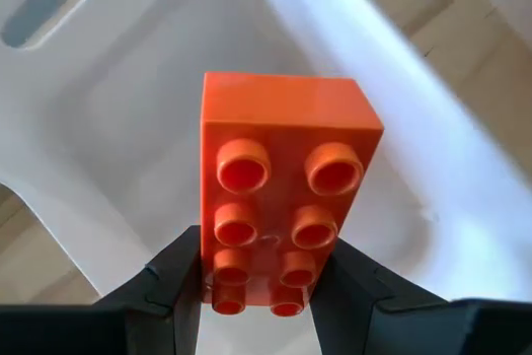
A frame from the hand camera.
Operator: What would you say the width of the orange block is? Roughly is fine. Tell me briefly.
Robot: Maybe 31 millimeters.
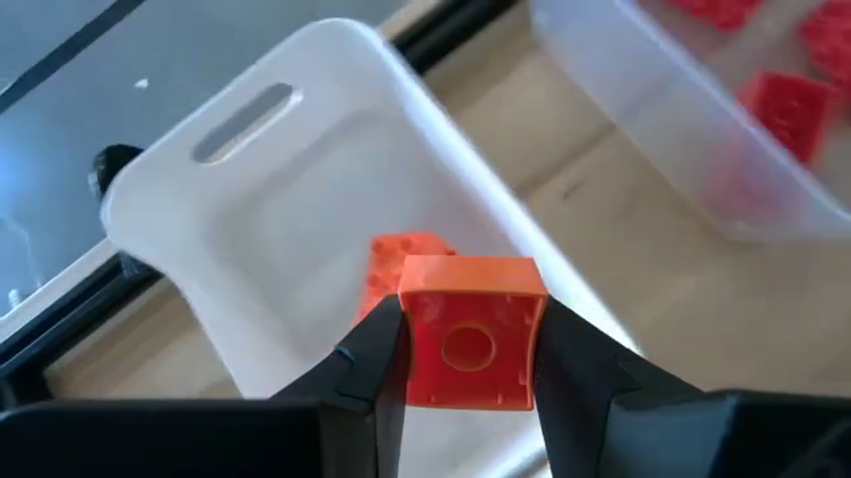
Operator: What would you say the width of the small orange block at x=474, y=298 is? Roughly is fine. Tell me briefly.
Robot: Maybe 26 millimeters.
